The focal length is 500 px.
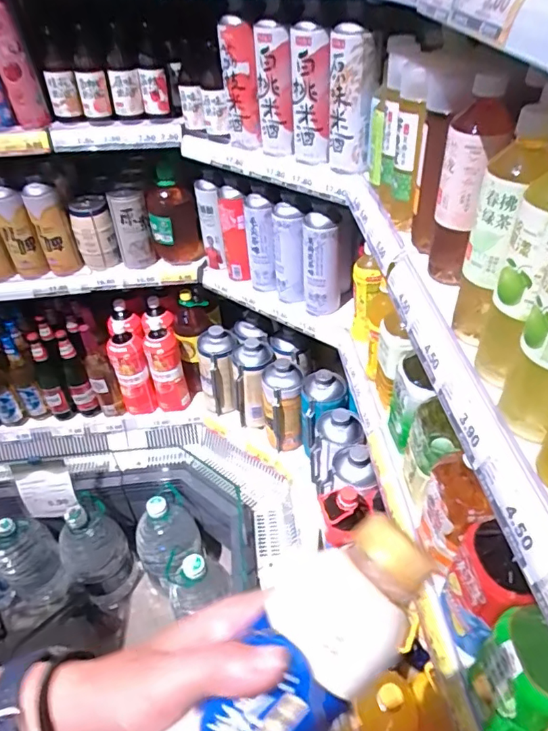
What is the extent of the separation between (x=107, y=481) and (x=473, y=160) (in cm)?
125.6

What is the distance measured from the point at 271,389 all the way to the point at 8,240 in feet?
2.44

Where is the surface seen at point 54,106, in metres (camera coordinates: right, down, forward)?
(-0.465, -0.548, 1.069)

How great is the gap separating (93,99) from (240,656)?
109.2 centimetres

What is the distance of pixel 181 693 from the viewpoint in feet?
0.74

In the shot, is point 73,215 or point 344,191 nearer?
point 344,191

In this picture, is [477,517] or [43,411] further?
[43,411]

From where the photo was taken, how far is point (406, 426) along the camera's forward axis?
2.419 feet

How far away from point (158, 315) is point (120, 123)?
52.6 centimetres

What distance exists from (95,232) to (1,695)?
3.695 feet

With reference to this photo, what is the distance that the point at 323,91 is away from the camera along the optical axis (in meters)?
0.82

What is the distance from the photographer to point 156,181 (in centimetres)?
120.8

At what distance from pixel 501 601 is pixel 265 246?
83.1 centimetres

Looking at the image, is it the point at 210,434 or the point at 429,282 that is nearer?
the point at 429,282

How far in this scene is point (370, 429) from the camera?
88.5cm

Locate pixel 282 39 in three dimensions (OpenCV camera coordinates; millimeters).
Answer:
(14, -537, 830)

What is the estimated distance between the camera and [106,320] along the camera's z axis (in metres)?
1.43

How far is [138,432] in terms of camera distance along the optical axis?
59.13 inches

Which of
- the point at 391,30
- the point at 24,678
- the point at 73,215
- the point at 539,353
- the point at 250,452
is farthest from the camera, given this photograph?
the point at 250,452

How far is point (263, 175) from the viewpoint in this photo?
0.98 metres

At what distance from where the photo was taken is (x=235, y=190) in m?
1.11

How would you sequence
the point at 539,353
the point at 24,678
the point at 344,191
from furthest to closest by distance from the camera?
the point at 344,191
the point at 539,353
the point at 24,678

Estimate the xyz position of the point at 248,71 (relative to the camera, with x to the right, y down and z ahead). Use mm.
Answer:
(-47, -534, 916)
